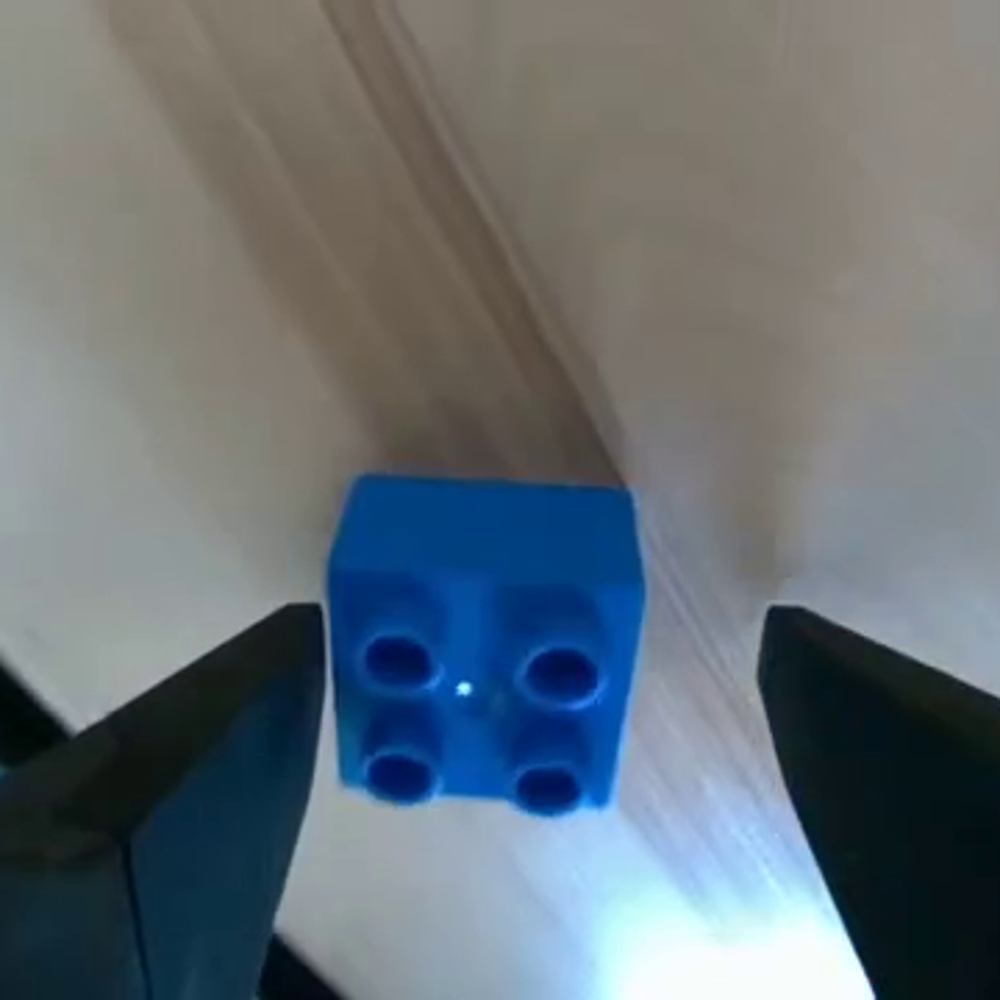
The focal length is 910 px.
the blue block z distance from camera:
9 cm
the blue block_width:
3 cm
